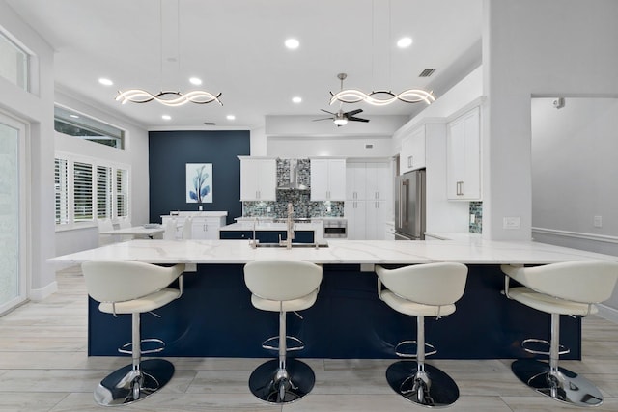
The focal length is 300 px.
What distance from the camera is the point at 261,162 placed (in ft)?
22.1

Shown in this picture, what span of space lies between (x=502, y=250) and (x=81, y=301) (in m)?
4.51

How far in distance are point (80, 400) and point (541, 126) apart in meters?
5.35

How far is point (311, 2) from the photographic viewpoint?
2969mm

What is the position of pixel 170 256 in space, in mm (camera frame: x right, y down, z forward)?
(-906, 328, 1958)

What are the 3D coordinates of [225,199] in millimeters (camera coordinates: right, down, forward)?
(-2139, -173, 7668)

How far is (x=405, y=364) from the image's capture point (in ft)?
7.21

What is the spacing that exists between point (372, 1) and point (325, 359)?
3305mm

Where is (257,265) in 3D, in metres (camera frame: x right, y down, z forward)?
(-0.29, 0.34, 1.68)

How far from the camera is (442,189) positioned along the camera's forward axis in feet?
13.3

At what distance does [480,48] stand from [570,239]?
2.56 m

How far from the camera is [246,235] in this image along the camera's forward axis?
195 inches

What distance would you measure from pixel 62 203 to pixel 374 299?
572 centimetres

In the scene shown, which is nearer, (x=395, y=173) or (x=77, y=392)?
(x=77, y=392)

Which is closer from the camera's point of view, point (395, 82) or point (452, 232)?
point (452, 232)

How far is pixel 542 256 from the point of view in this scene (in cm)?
199

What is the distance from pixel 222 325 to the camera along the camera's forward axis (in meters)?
2.31

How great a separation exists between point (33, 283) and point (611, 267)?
5.44 metres

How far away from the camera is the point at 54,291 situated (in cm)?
392

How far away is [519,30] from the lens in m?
2.71

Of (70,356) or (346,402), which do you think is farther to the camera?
(70,356)

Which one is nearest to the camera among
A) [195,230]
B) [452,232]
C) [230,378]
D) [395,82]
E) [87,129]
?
[230,378]

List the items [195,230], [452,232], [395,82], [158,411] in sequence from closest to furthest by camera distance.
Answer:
[158,411] → [452,232] → [395,82] → [195,230]
